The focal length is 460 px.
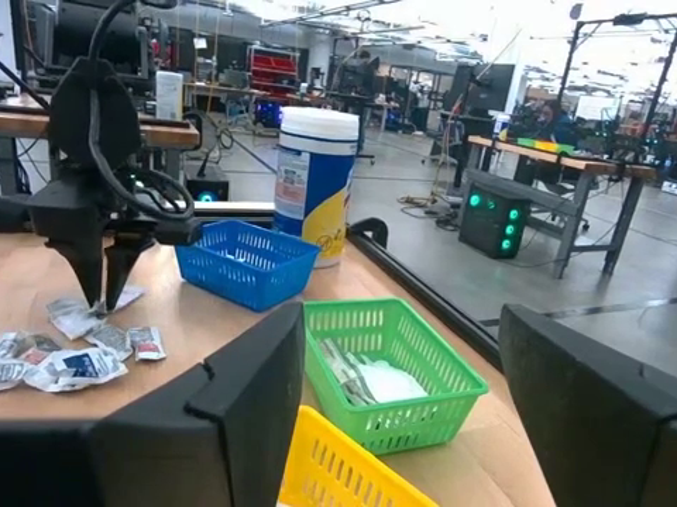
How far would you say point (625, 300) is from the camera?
2696 mm

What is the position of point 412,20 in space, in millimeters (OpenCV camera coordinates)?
(678, -2131, 4148)

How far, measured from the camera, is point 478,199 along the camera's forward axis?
3.148 metres

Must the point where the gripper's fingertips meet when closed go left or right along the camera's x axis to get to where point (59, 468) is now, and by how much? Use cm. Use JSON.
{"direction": "left", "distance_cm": 3.6}

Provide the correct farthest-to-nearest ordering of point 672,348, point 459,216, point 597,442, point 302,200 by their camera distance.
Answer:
point 459,216, point 672,348, point 302,200, point 597,442

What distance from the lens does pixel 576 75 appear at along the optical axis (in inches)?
158.37

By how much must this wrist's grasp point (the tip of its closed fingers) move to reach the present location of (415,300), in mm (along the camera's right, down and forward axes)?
(90, 45, 508)

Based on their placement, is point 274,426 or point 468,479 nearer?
point 274,426

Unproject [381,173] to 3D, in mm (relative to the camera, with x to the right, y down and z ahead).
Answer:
(445, -820, 4712)

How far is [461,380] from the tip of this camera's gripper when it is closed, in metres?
0.279

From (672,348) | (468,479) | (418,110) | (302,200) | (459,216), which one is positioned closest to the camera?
(468,479)

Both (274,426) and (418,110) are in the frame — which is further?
(418,110)

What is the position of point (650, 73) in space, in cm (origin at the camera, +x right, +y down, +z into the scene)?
(269.4, -155.2, 382.9)

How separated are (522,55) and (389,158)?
60.31 inches

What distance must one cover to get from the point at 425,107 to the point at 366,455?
4.625 metres

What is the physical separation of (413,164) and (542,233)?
1734 mm

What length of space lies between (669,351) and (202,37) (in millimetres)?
3947

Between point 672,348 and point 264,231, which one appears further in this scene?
point 672,348

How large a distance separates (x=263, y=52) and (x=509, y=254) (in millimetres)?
2701

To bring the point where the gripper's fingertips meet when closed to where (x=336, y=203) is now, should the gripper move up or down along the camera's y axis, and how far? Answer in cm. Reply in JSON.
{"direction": "up", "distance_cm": 8.9}

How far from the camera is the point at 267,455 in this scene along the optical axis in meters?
0.079

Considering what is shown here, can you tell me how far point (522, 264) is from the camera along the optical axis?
119.99 inches

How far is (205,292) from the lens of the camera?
56.2cm

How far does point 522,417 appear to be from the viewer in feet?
0.294

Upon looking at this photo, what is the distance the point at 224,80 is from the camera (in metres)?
3.996

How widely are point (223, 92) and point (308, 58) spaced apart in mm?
880

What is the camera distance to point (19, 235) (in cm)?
63.9
